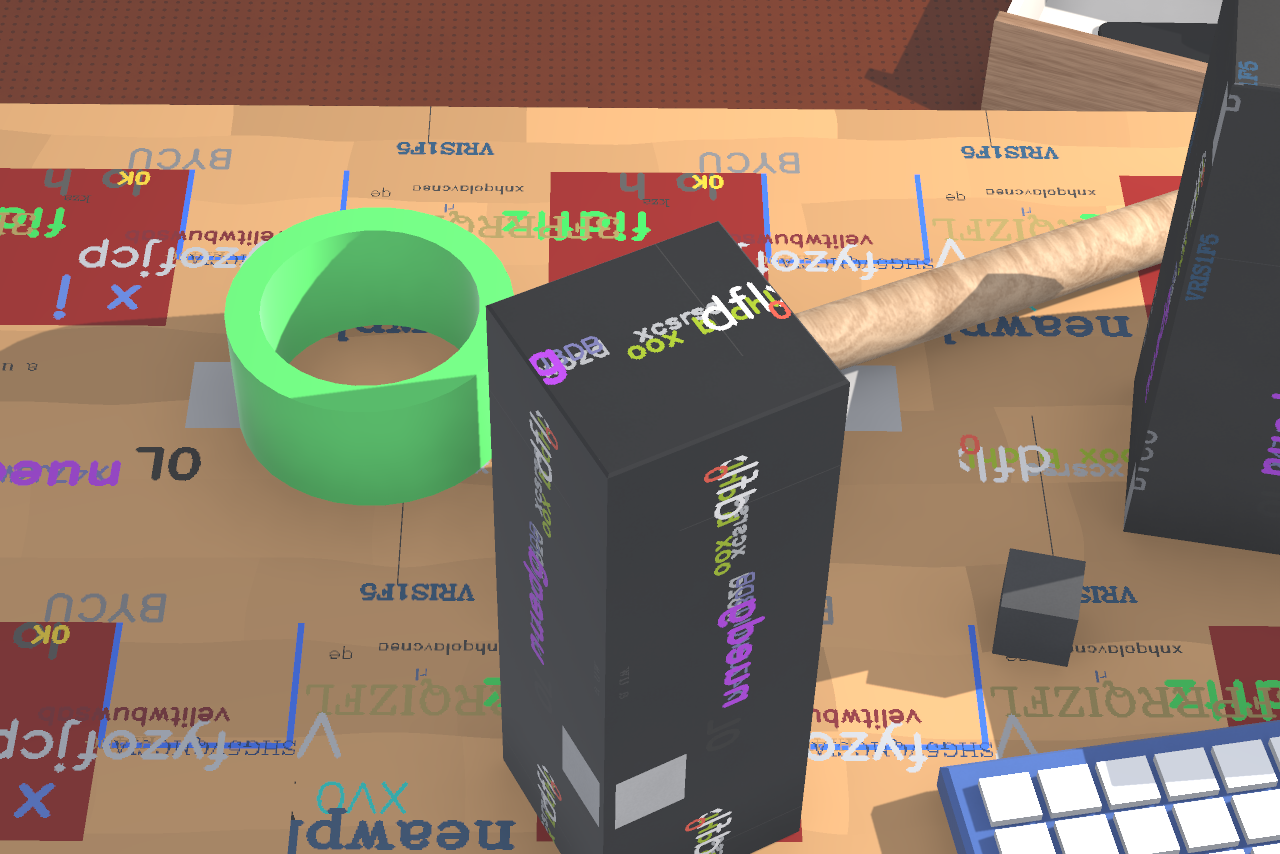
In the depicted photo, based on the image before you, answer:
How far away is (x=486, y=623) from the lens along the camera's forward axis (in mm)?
858

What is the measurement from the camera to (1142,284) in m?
0.972

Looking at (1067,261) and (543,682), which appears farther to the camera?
(1067,261)

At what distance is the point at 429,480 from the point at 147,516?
98 millimetres

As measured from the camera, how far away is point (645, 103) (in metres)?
1.984

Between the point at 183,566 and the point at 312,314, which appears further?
the point at 312,314

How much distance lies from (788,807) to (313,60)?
132.2cm

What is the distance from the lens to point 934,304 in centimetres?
93.1

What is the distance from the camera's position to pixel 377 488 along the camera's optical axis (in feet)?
2.905

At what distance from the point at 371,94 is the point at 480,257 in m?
1.107

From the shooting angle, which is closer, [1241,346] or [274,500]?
[1241,346]

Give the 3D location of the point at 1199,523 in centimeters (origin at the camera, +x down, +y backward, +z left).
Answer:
(3.3, -87.9, -19.1)

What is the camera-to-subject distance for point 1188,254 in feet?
2.616

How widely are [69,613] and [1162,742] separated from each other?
36.1 centimetres

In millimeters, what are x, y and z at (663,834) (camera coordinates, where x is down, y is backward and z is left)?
(121, -763, -7)

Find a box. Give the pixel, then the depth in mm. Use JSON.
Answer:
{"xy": [661, 547], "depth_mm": 661}

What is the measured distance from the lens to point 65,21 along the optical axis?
203.9cm

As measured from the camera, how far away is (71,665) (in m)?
0.844
